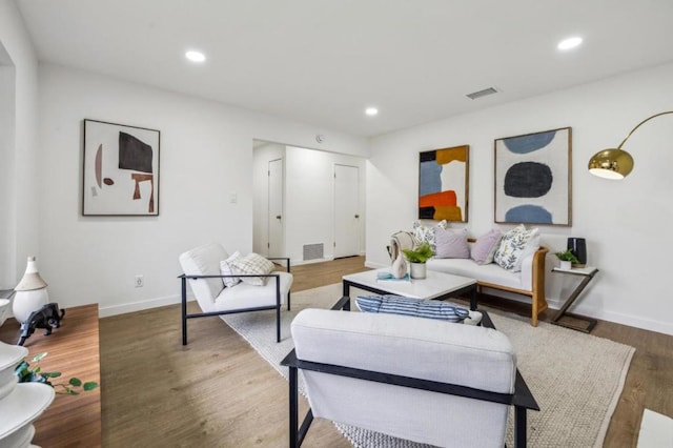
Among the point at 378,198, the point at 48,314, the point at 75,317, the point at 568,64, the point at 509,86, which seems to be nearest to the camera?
the point at 48,314

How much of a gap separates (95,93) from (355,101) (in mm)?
2766

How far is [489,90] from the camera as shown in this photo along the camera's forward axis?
3.38 metres

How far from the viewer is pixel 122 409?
171cm

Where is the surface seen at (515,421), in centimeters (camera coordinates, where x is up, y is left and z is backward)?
(-61, -56, -93)

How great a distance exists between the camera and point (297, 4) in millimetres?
1977

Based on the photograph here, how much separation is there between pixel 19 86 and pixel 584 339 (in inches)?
190

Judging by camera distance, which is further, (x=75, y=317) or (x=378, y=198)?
(x=378, y=198)

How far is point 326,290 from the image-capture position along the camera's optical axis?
4.08 meters

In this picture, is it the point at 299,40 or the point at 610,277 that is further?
the point at 610,277

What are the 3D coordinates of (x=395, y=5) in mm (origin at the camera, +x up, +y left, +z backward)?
(1446, -394, -1983)

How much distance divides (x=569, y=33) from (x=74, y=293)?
16.0 ft

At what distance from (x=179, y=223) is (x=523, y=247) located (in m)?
3.86

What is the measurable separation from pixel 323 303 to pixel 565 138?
10.8 ft

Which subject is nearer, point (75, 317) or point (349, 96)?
point (75, 317)

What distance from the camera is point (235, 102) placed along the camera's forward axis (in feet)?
12.3

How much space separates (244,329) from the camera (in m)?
2.77

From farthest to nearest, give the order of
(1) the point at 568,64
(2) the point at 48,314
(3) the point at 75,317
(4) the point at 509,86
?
(4) the point at 509,86
(1) the point at 568,64
(3) the point at 75,317
(2) the point at 48,314

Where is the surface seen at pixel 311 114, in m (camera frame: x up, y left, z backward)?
(1.55, 0.35, -4.21)

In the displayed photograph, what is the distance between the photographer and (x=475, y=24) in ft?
7.13

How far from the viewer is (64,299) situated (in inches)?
114

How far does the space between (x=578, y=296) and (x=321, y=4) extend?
3.70m

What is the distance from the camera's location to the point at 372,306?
132 centimetres
